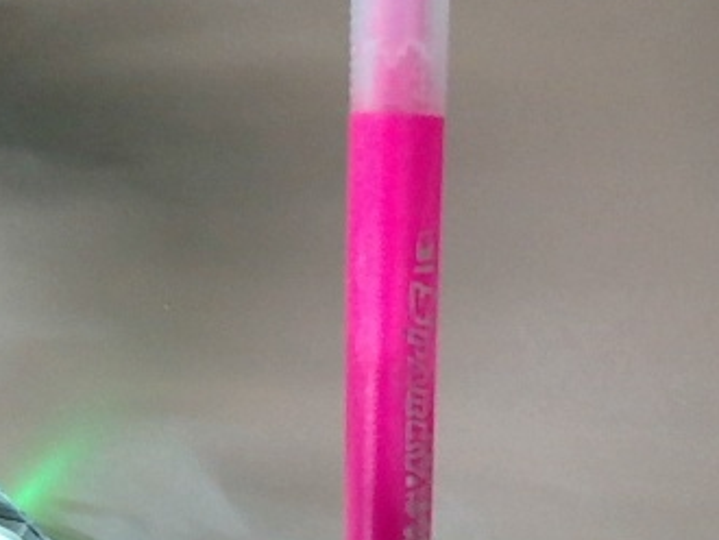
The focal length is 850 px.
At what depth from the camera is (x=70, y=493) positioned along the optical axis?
2.685 feet

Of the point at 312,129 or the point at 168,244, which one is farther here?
the point at 168,244

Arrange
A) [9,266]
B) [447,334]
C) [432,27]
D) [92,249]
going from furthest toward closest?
[9,266] → [92,249] → [447,334] → [432,27]

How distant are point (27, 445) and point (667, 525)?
564 mm

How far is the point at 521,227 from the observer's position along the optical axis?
0.38 m

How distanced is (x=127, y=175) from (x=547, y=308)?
0.23 metres

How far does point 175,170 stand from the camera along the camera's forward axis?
1.474ft

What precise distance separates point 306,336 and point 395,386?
1.218ft

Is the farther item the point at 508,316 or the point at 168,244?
the point at 168,244

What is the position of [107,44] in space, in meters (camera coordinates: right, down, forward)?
(-0.115, -0.104, 0.411)

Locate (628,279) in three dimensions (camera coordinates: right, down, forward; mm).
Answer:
(122, 4, 374)

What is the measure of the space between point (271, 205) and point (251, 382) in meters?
0.16

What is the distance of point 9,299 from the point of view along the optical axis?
61.0cm

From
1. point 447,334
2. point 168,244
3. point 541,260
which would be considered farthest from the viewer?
point 168,244

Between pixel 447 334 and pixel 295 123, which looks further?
pixel 447 334

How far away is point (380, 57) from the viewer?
4.85 inches

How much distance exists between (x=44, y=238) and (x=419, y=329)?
0.46 m

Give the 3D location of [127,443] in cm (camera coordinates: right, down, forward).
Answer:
(-18.5, 14.0, 69.4)

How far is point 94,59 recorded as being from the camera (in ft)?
1.38

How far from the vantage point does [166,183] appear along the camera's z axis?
45.9 centimetres

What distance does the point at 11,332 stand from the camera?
64.1 cm

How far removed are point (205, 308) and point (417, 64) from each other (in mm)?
414

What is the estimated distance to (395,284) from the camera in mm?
129
